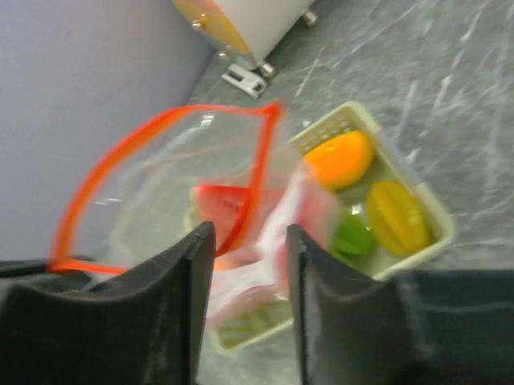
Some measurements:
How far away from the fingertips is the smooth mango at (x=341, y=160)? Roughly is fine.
Approximately 11 in.
